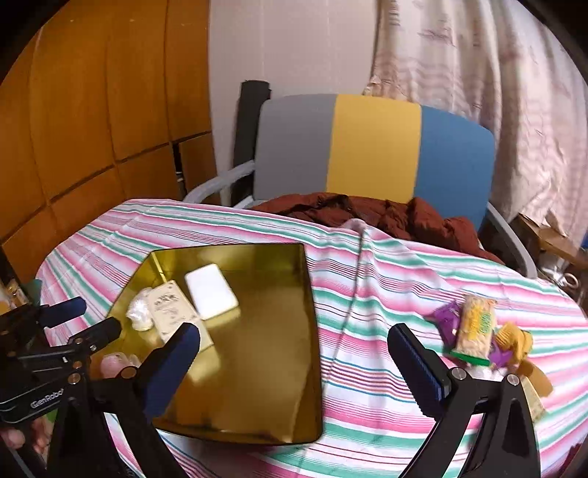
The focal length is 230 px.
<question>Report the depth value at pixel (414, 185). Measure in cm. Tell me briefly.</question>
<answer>From the viewpoint of this photo, pixel (414, 185) is 79.0 cm away.</answer>
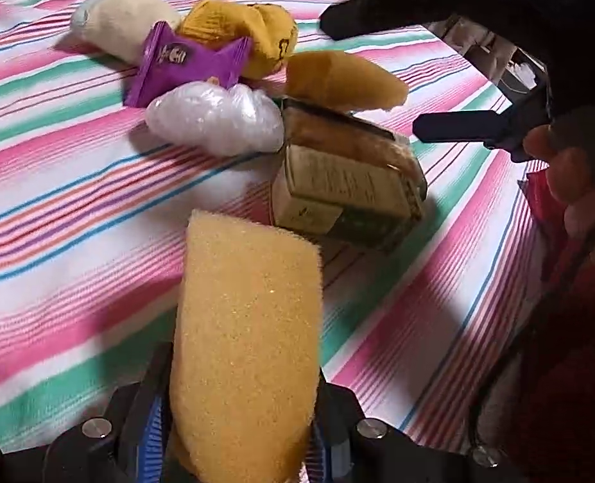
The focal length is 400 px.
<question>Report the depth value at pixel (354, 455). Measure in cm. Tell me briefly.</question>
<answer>From the viewpoint of this photo, pixel (354, 455) is 7.7 cm away.</answer>
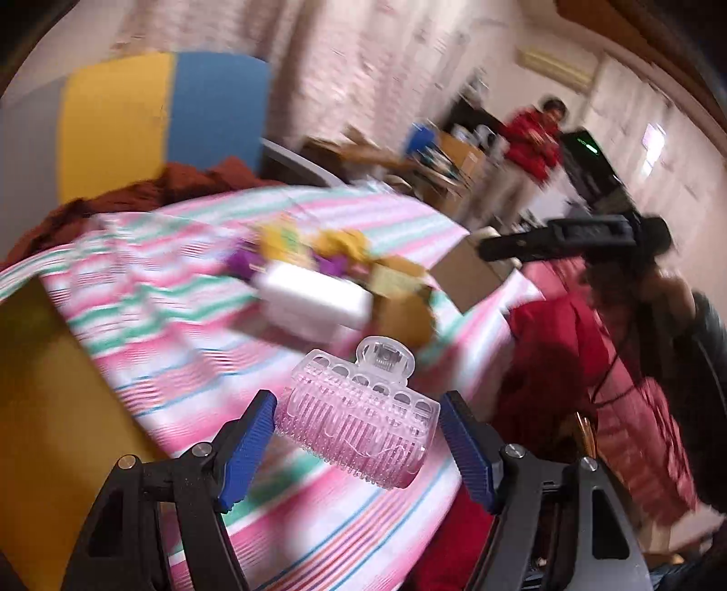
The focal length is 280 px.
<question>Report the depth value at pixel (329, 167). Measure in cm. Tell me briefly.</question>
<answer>From the viewpoint of this photo, pixel (329, 167) is 100.8 cm away.</answer>
